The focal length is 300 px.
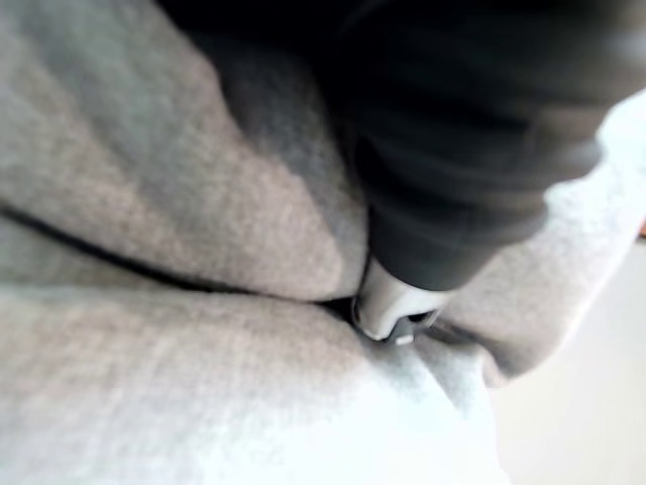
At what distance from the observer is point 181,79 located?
59mm

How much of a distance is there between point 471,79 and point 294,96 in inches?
1.35

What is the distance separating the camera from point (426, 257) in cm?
7.1

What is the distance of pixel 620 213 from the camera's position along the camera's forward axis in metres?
0.075

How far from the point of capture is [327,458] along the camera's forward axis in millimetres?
73

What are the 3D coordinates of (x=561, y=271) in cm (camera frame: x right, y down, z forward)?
(5.9, 0.6, 7.9)

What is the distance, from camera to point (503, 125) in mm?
51

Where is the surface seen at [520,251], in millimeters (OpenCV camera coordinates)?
(48, 0, 78)

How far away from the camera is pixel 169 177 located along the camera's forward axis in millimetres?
66

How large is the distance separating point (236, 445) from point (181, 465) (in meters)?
0.011

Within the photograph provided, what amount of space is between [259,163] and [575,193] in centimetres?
7.4

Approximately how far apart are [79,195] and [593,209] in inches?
4.61

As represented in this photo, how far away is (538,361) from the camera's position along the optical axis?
0.317 ft

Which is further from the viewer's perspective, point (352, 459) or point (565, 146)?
point (352, 459)

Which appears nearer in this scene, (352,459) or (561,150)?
(561,150)

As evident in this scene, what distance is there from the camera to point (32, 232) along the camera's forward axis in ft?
0.218

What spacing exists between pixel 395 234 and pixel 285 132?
3.3 cm

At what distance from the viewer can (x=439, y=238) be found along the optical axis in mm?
67

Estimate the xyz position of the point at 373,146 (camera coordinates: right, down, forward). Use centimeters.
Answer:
(0.9, -2.2, 6.6)
